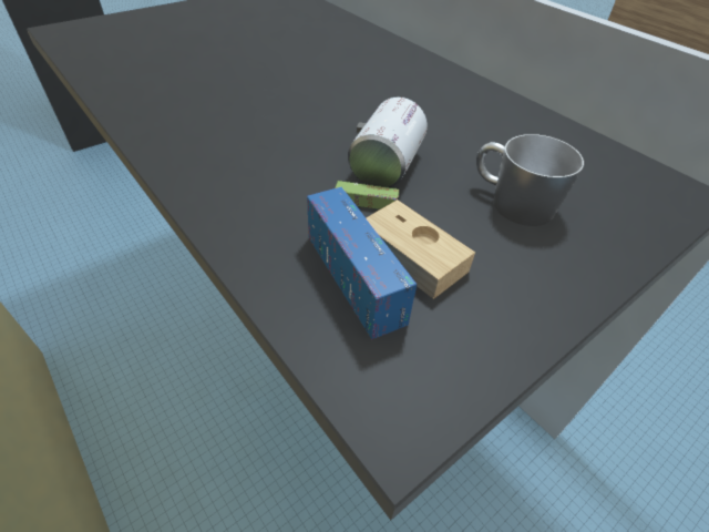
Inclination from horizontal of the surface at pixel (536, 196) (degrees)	86
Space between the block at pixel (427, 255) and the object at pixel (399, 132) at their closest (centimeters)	5
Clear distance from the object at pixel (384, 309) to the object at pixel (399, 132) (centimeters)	9
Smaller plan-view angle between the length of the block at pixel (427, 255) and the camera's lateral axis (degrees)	48
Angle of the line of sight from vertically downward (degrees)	44
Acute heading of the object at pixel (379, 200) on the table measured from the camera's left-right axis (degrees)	10
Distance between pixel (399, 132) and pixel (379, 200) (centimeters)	8
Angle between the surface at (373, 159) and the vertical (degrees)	0
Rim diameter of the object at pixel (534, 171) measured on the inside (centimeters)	8
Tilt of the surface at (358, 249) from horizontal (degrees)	0
